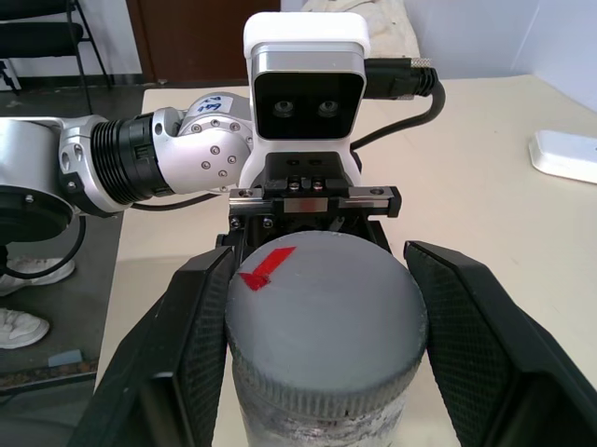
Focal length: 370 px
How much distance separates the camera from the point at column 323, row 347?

78 mm

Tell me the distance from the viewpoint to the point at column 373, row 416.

79 mm

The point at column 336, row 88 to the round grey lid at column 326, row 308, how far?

87 mm

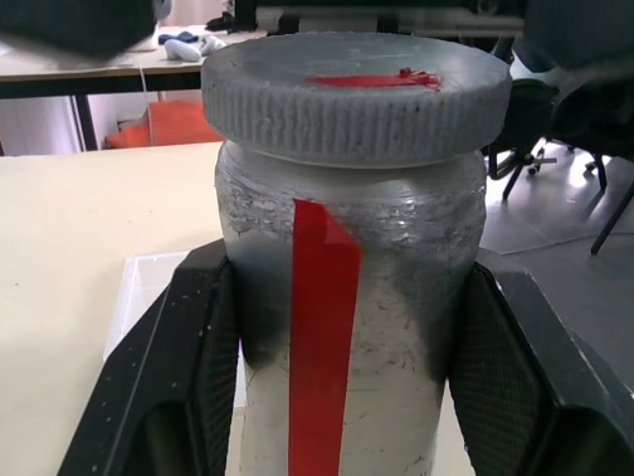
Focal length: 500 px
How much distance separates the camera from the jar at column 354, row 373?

78 mm

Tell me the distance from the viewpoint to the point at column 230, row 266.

84 mm

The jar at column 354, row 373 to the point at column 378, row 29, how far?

87 mm

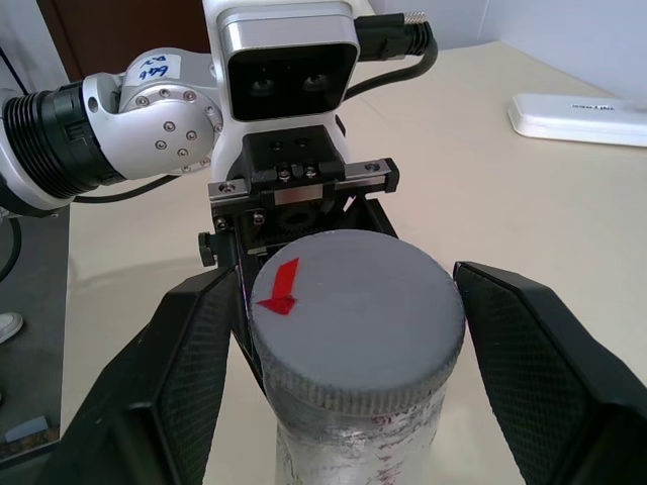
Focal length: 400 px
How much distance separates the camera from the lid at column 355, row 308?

89 mm

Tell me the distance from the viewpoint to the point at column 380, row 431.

86 mm

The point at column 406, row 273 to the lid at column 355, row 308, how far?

18 mm

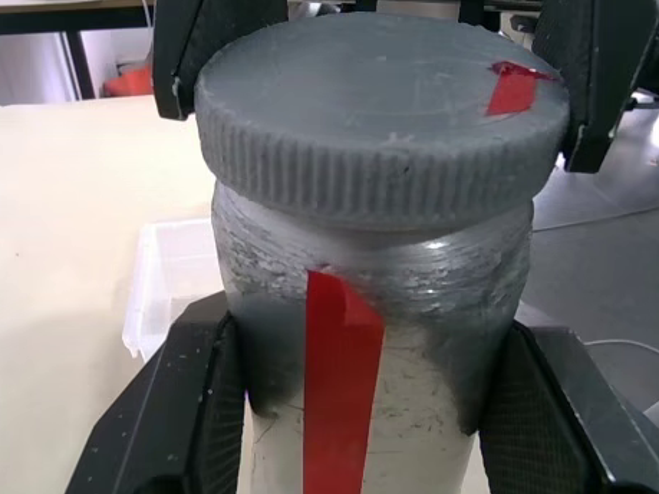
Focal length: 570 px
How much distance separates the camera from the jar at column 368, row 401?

75 mm

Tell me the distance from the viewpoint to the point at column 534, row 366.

73 mm

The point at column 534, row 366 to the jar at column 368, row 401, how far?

22 mm

